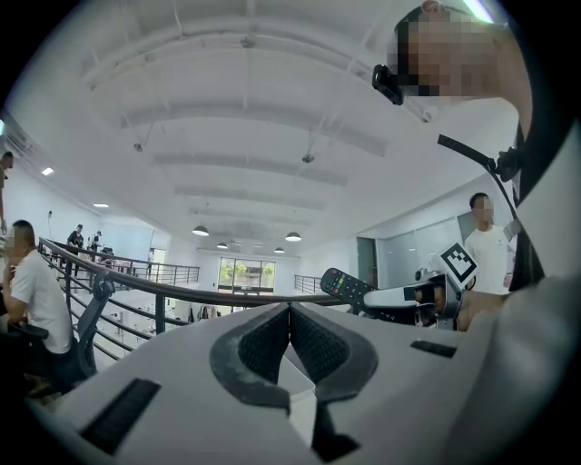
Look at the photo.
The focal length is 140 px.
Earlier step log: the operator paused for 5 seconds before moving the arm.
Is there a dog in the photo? No, there is no dog in the photo.
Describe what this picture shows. A fisheye view from a gripper shows a bright indoor space with a white ceiling, dark railings, several people, and a second gripper device with a square black-and-white marker near a remote control.
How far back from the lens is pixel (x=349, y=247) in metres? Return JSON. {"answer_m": 4.32}
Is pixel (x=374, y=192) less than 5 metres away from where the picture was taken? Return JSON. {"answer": true}
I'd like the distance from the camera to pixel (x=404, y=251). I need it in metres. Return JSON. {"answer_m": 3.83}
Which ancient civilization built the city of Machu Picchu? The Inca
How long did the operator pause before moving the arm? The operator paused for 5 seconds.
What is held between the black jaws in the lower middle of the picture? Nothing is held between those jaws.
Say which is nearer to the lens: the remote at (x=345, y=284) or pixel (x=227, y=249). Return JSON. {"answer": "remote at (x=345, y=284)"}
